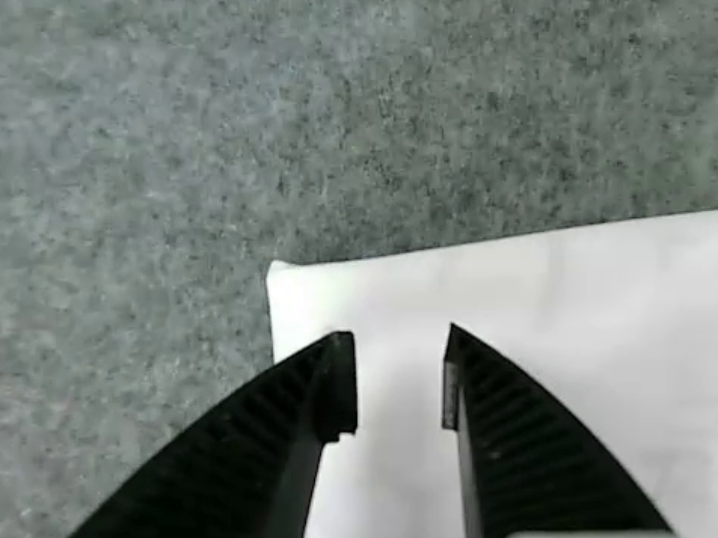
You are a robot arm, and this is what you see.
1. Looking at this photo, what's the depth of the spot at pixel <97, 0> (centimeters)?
approximately 15.3 cm
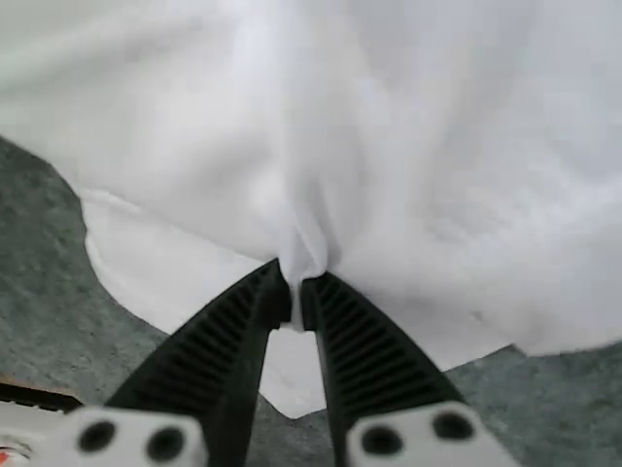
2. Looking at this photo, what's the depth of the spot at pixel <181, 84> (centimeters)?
approximately 10.5 cm
